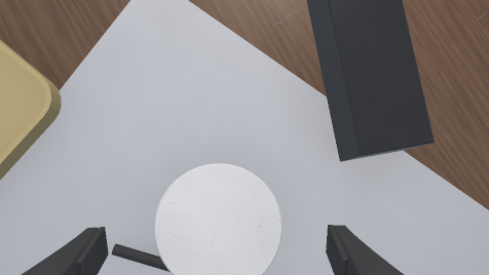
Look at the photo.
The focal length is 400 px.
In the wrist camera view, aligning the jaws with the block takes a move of 8.1 cm to the right and 7.0 cm up.
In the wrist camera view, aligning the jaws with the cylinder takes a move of 0.0 cm to the right and 0.4 cm up.
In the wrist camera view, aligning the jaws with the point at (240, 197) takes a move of 1.0 cm to the right and 1.5 cm up.
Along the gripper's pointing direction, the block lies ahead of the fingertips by 8.1 cm.
